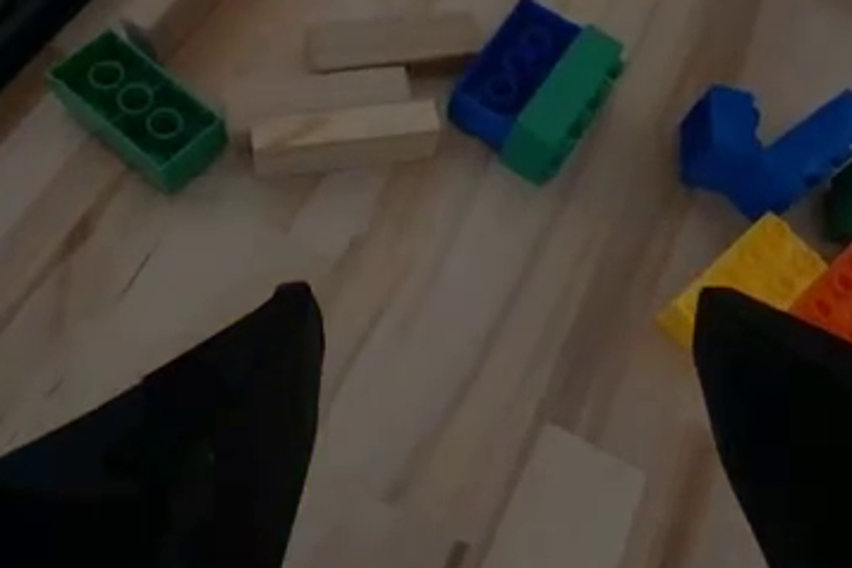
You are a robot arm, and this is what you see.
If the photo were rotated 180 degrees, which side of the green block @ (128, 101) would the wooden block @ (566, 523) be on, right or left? Left.
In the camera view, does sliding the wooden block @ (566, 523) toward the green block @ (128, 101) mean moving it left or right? Left.
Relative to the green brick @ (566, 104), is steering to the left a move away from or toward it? Away from.
